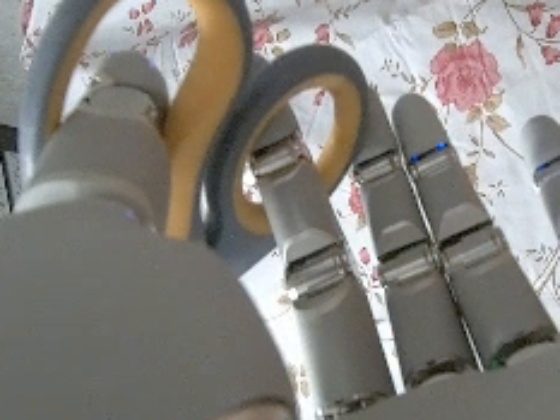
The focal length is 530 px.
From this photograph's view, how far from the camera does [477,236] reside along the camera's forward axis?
0.412ft

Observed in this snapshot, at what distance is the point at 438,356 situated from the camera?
112 mm

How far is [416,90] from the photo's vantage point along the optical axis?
2.200 feet

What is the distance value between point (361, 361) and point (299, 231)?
0.03 m

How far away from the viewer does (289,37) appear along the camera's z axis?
764mm

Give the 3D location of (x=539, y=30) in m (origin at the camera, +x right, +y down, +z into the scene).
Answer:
(0.306, -0.194, 0.602)

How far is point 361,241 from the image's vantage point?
0.68 meters

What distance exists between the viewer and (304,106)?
2.423 feet

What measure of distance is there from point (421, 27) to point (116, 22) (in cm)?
52.8

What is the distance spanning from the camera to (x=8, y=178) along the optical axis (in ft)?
5.71

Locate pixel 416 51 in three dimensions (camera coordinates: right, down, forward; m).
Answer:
(0.177, -0.184, 0.671)

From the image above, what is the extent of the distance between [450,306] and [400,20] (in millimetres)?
627

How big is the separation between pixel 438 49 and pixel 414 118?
557 millimetres

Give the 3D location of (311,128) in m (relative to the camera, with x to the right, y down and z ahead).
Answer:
(0.047, -0.099, 0.724)

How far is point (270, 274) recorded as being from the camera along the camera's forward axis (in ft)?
2.42

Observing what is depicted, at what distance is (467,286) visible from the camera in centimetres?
11.8
